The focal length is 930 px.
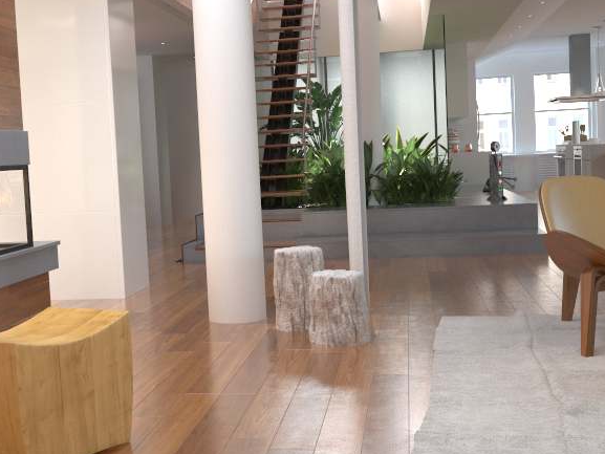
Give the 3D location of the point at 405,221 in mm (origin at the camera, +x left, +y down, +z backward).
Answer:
(-925, -48, -8528)

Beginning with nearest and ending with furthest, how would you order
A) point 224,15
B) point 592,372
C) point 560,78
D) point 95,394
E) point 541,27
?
point 95,394 → point 592,372 → point 224,15 → point 541,27 → point 560,78

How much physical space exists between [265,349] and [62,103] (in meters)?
2.66

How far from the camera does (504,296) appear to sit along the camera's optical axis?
5.68 metres

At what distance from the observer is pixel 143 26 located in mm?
9837

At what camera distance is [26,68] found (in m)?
6.14

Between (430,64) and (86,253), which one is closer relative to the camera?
(86,253)

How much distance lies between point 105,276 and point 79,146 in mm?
893

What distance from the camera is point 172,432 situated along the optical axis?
3.11 metres

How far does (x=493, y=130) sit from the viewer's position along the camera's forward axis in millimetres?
17714

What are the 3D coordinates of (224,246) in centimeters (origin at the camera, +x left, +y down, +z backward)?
(43, 11, -508)

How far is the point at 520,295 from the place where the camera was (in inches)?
224

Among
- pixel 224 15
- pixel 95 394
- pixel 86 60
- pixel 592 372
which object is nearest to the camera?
pixel 95 394

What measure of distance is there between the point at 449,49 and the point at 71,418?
34.8 ft

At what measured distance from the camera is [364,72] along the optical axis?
9.08 metres

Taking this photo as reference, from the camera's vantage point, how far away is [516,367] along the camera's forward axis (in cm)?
387

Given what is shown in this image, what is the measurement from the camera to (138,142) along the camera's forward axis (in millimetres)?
6653

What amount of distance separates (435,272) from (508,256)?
103 cm

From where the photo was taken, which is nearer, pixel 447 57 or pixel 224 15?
pixel 224 15

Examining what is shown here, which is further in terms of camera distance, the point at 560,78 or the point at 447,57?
the point at 560,78

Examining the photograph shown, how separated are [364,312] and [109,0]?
2961mm

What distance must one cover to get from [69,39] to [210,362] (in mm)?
2905

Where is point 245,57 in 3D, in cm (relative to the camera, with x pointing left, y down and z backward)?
(31, -92, -505)
